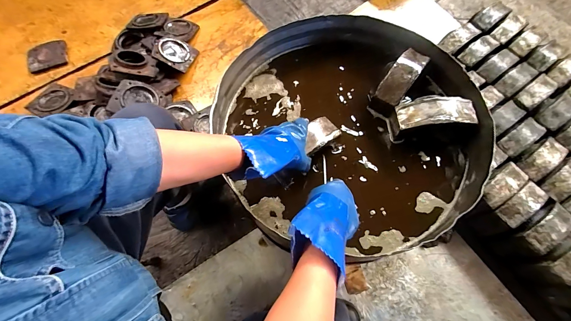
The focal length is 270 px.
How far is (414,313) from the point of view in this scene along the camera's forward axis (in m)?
0.734

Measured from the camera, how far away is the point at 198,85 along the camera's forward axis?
105.9 centimetres

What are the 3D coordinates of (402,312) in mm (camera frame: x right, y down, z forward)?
(316, 410, 735)

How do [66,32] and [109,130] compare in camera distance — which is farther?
[66,32]

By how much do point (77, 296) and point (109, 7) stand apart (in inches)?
56.88

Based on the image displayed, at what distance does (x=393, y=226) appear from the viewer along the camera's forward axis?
55.5 centimetres

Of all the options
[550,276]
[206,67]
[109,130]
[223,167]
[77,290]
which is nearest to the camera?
[77,290]

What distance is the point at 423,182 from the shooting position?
1.921 ft

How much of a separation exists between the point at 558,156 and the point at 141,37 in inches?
58.69

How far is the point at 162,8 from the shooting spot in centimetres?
122.3

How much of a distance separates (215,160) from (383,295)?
24.94 inches

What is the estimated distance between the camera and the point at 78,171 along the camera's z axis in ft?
0.839

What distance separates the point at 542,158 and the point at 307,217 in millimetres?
804

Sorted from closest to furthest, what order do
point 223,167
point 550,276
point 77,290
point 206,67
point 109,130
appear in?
point 77,290 → point 109,130 → point 223,167 → point 550,276 → point 206,67

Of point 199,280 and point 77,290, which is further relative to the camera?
point 199,280

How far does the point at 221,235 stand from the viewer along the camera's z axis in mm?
836

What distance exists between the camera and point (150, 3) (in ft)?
4.083

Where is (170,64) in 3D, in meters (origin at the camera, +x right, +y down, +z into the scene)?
(-0.436, -0.366, 1.034)

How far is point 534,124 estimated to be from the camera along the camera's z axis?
32.07 inches

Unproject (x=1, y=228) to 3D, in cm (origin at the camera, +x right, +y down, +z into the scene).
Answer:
(-21.0, 5.0, 20.1)

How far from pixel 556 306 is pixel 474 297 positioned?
19.3 centimetres

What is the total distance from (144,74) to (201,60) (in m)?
0.252
